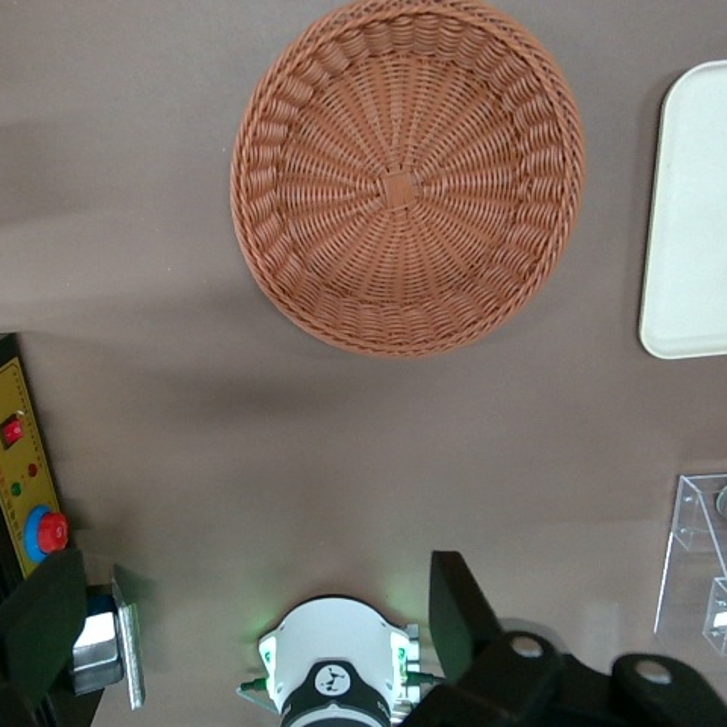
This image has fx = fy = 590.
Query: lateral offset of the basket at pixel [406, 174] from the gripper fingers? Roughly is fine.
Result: 4 in right
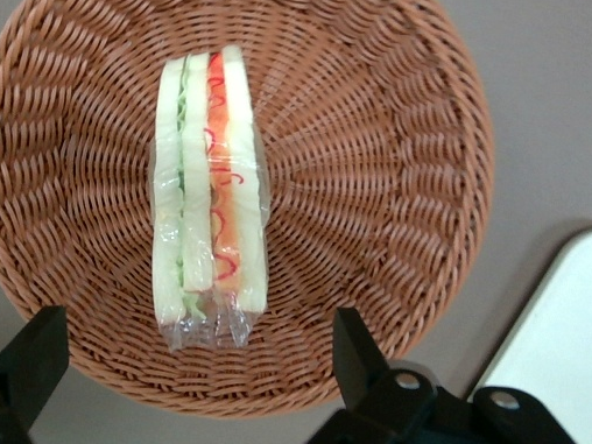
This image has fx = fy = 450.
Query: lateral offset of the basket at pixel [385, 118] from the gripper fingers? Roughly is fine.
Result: 4 in right
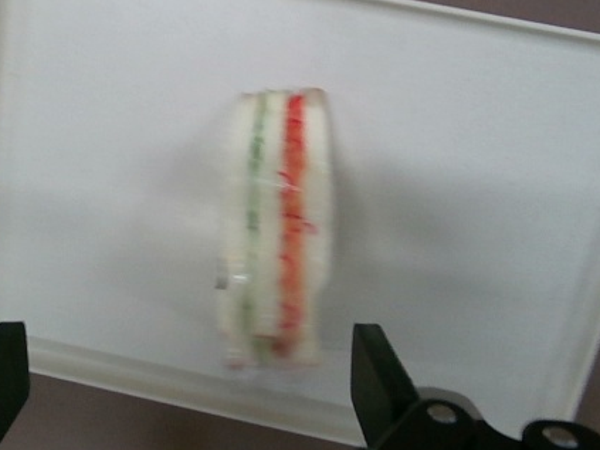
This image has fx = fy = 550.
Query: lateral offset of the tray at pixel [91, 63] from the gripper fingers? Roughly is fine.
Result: 3 in left
